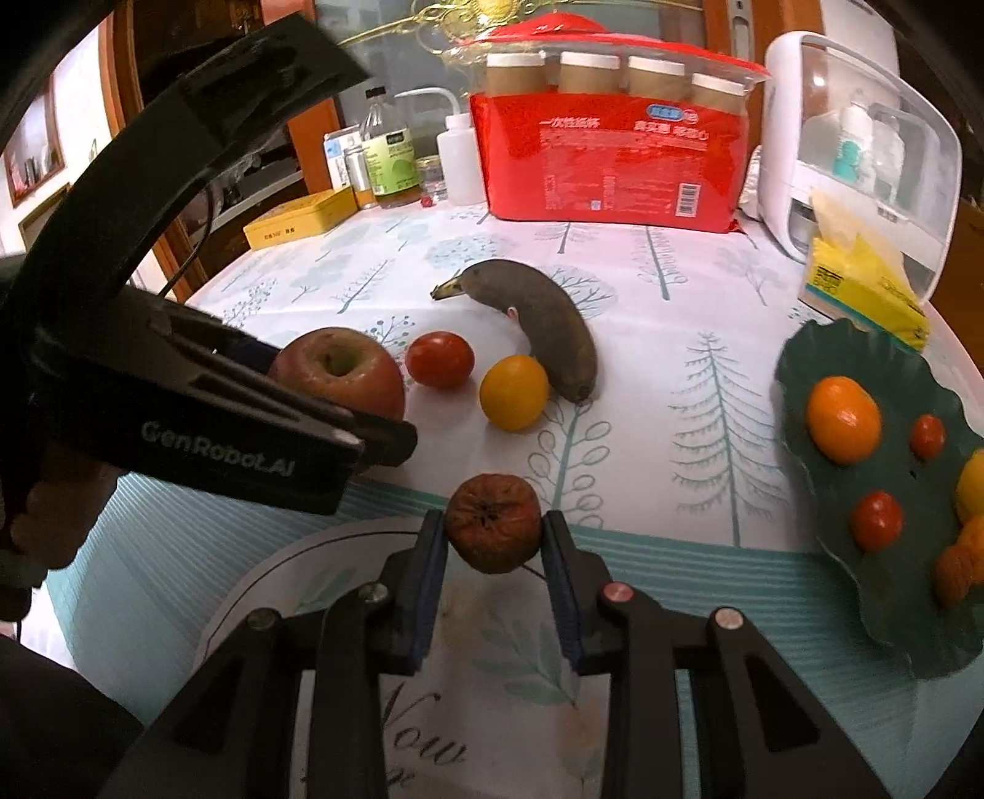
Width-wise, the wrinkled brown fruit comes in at 0.029m.
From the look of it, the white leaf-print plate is 0.145m from the camera.
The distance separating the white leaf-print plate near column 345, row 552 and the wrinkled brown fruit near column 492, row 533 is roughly 0.080m.
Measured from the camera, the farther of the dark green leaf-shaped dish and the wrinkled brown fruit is the dark green leaf-shaped dish.
